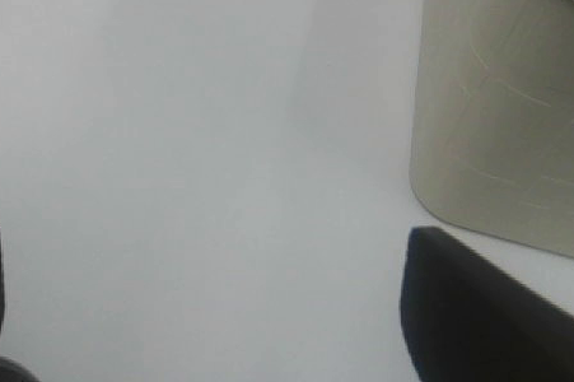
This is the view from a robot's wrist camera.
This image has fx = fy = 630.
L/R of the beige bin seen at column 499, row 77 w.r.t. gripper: Right.
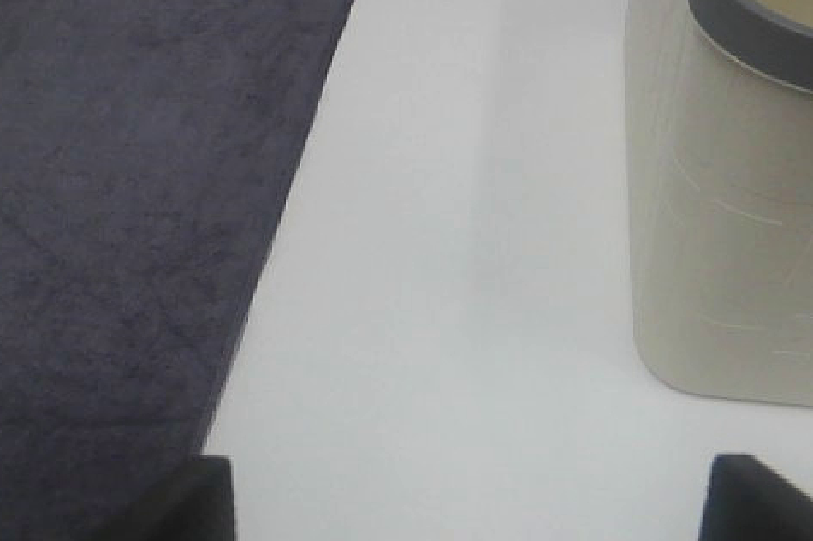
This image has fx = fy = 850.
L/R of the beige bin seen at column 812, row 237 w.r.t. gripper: Right.
